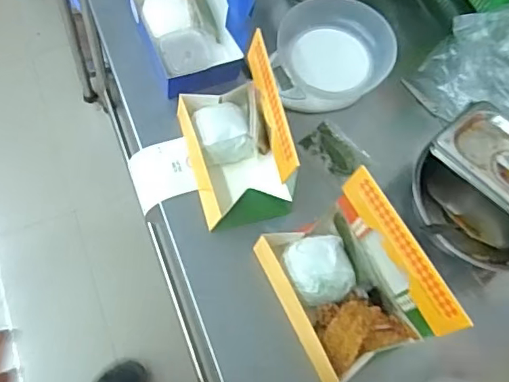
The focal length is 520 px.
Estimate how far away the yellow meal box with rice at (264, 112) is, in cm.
63.2
